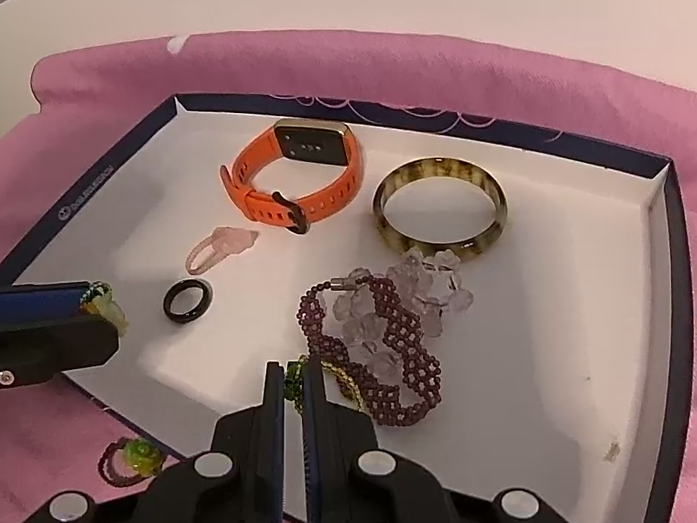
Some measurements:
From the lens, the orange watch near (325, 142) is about 23.2 centimeters away.
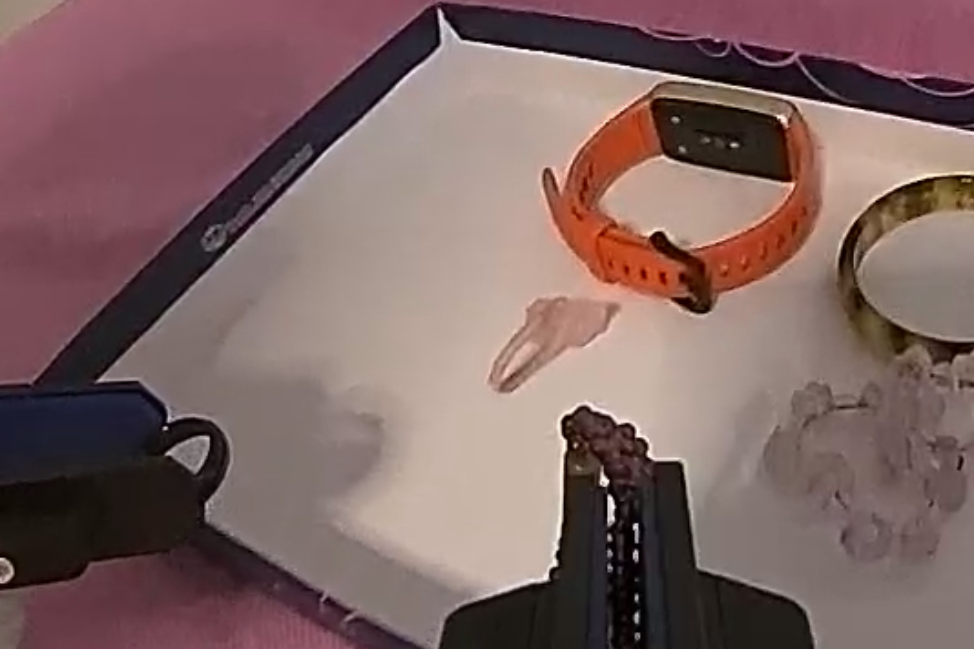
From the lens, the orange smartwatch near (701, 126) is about 30.4 centimeters away.
